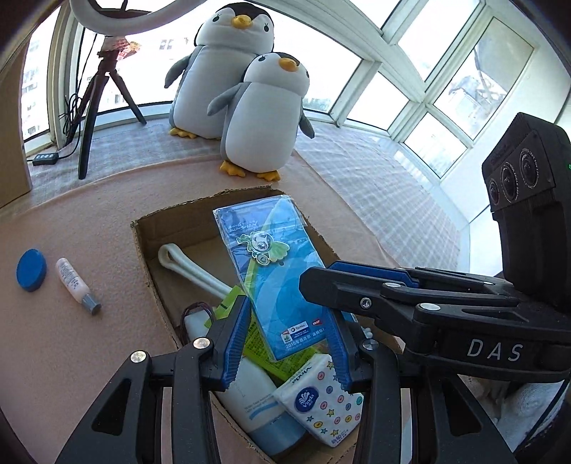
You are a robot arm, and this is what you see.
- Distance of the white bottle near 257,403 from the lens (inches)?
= 5.4
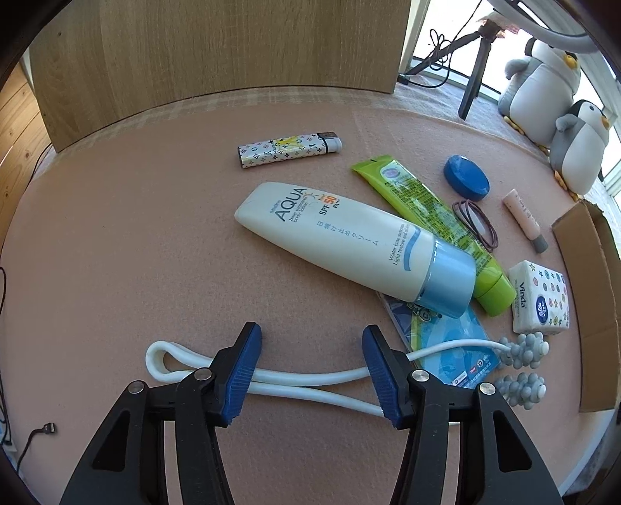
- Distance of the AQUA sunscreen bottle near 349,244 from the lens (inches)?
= 4.6
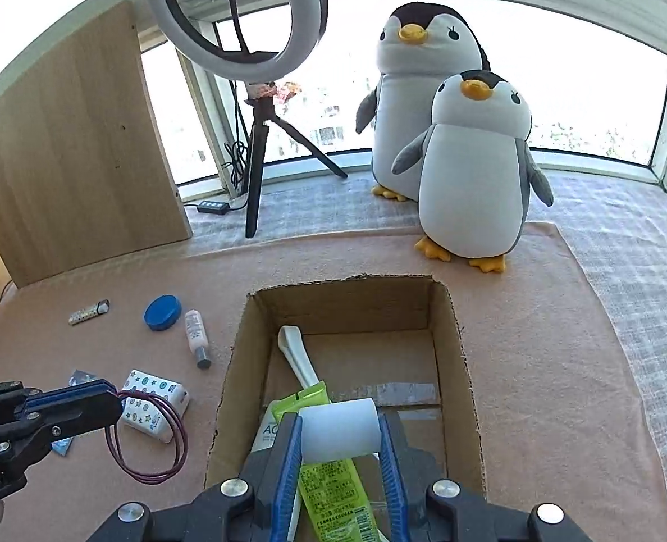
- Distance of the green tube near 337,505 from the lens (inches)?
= 7.3
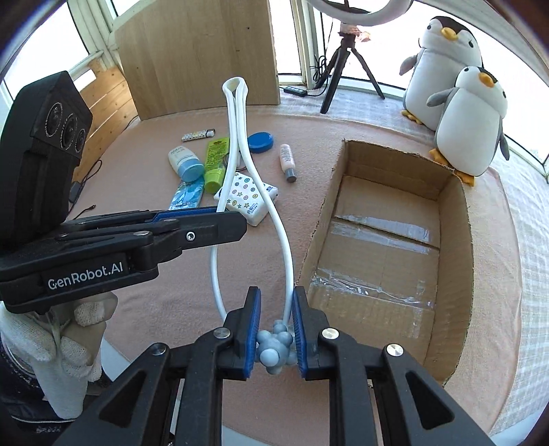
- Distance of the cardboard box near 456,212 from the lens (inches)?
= 7.5
